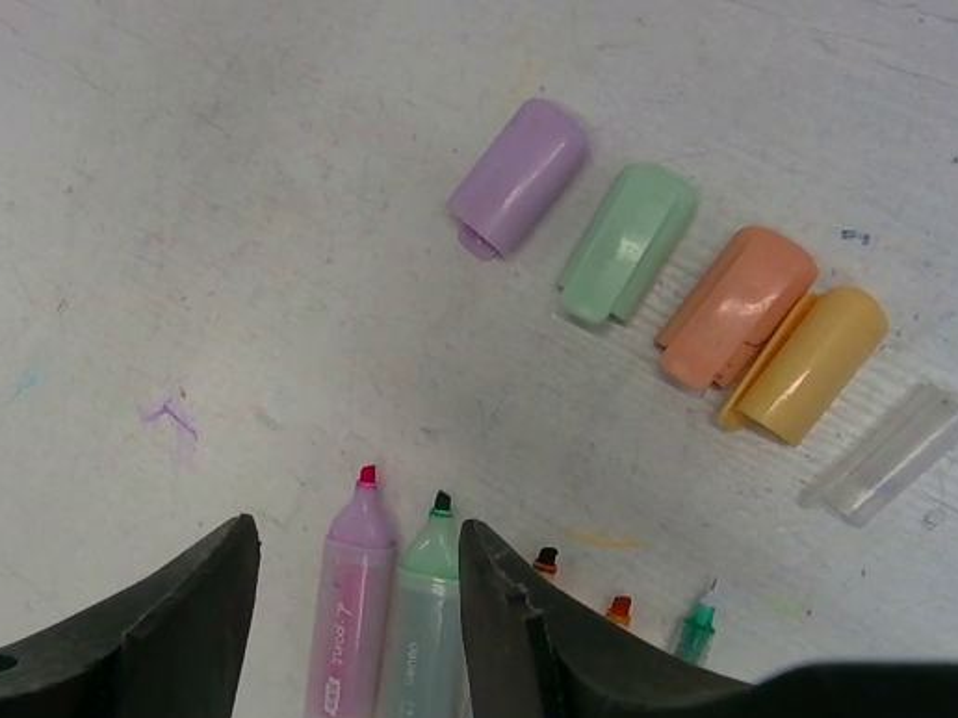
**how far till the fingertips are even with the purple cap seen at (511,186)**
I'd say 109 millimetres.

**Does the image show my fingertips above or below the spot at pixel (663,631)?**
In the image, the fingertips are above the spot at pixel (663,631).

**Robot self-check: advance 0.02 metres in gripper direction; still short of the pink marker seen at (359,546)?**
yep

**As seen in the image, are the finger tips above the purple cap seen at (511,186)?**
Nope.

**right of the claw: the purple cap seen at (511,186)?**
yep

